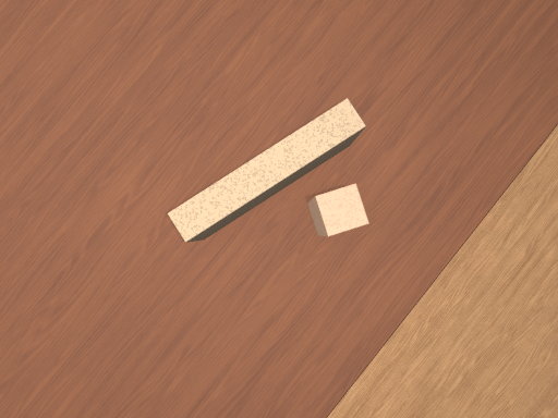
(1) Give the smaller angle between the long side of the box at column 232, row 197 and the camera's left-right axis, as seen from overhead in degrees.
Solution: 33 deg
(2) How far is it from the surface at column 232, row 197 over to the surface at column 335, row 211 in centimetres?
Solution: 11 cm
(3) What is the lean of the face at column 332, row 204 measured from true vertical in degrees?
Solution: 90 deg
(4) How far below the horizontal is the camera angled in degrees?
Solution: 87 deg
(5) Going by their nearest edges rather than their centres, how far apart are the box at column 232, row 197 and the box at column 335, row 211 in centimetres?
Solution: 4 cm
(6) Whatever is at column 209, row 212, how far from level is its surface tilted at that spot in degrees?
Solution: 0 deg
